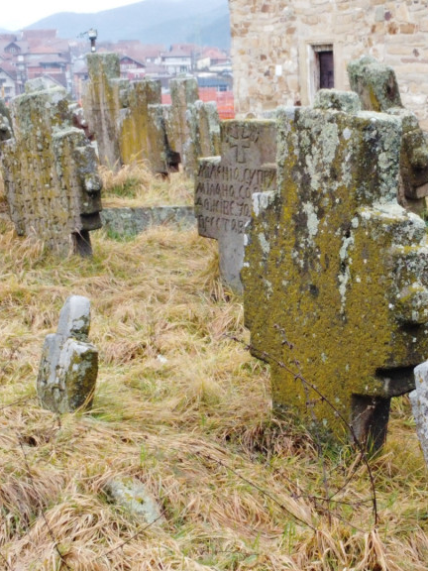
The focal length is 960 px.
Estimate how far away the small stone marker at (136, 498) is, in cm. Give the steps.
Opposite edges: (106, 482), (162, 519)
Actual span across the view ≈ 23.9 cm
Span in pixels = √((162 - 106)² + (519 - 482)²) = 67 px
Depth = focal length · actual span / span in pixels = 960 · 23.9 / 67 = 342.4 cm
